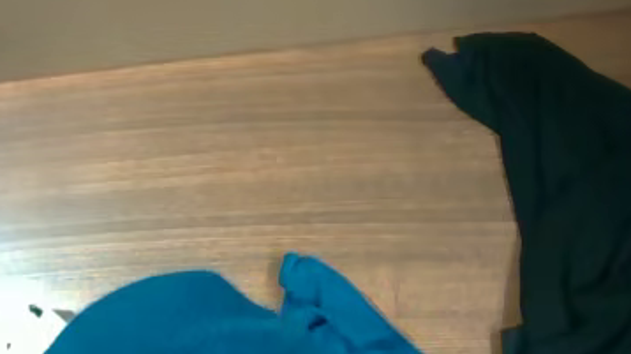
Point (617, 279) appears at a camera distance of 560 mm.
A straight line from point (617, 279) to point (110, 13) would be 576 mm long.
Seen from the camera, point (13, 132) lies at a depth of 670 mm.
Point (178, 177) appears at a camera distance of 635 mm.
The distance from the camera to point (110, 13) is 631 mm.
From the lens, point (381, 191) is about 623 mm away.
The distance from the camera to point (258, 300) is 566 mm.
